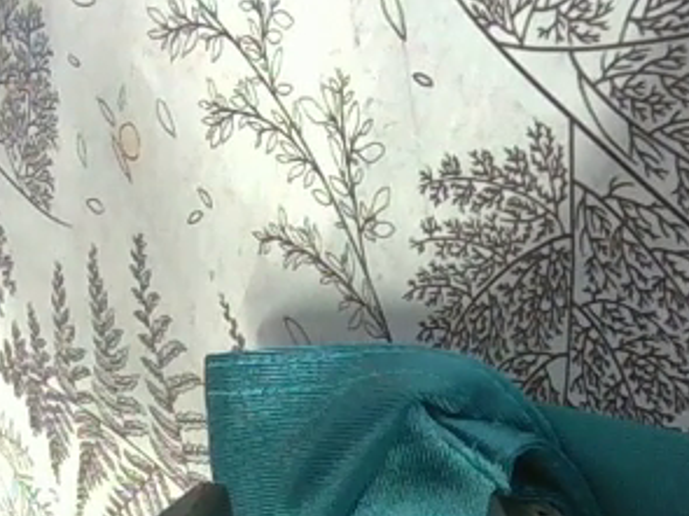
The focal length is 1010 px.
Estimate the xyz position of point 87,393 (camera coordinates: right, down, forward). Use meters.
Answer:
(-0.061, 0.033, 0.241)

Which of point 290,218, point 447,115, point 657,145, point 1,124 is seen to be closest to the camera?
point 657,145

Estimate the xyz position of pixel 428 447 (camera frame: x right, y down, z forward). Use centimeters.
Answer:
(1.3, 2.8, 14.8)

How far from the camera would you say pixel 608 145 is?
13.1 cm

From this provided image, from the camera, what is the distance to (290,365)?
16.4cm

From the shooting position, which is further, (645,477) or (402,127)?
(402,127)

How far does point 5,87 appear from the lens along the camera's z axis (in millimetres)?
243

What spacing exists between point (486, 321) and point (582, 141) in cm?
3.1

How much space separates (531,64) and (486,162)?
0.050 ft

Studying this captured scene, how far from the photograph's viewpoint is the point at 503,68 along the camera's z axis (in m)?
0.14

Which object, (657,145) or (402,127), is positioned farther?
(402,127)

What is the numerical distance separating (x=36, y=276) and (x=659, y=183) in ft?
0.56

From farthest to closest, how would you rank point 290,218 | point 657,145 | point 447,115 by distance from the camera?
point 290,218
point 447,115
point 657,145

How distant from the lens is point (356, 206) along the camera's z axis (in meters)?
0.17

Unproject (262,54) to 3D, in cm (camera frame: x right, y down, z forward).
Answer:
(-1.4, -3.4, 17.6)

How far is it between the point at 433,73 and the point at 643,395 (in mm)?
55

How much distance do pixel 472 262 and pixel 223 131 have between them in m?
0.06

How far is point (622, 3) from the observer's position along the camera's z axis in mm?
127

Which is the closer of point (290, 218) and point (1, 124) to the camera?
point (290, 218)

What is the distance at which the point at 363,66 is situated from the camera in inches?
6.29

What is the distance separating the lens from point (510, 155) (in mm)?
142

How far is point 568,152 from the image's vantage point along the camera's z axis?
0.444 ft
